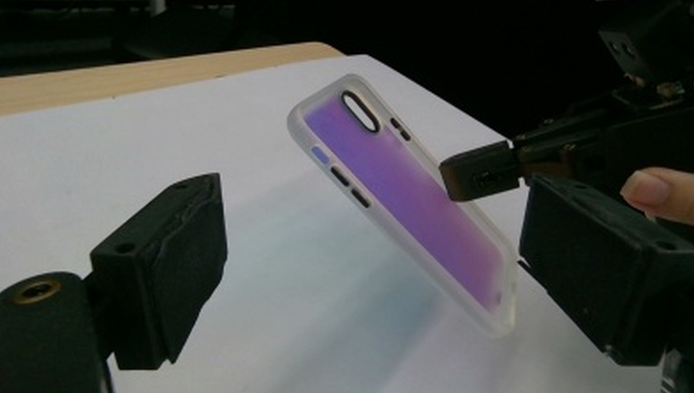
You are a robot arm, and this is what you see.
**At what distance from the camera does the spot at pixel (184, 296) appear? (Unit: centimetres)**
7.9 centimetres

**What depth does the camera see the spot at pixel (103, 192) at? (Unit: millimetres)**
279 millimetres

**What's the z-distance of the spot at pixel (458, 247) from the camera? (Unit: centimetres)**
20.3 centimetres

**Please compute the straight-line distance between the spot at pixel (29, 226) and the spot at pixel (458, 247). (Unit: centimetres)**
26.7 centimetres

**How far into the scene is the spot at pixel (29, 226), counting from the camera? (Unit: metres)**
0.244 metres

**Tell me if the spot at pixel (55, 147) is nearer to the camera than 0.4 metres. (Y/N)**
Y

